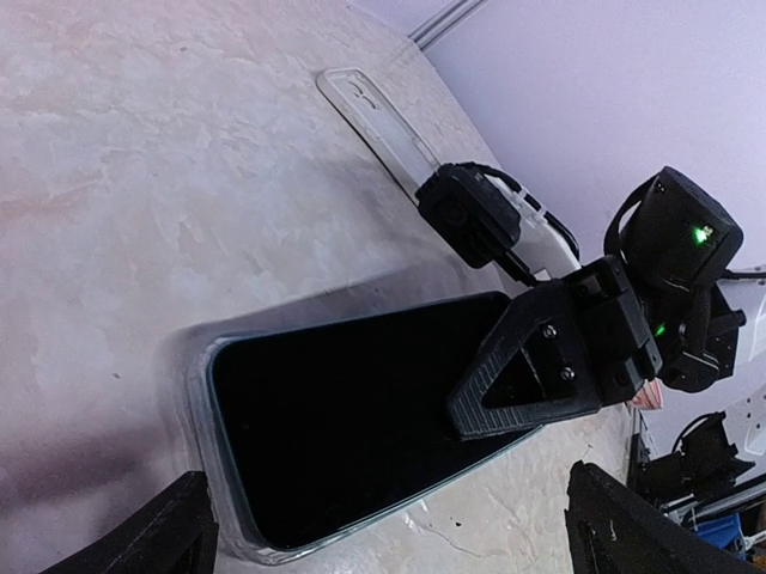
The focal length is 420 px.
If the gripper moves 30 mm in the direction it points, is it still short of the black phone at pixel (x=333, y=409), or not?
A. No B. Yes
B.
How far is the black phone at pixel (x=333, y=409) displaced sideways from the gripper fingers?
left 18 mm
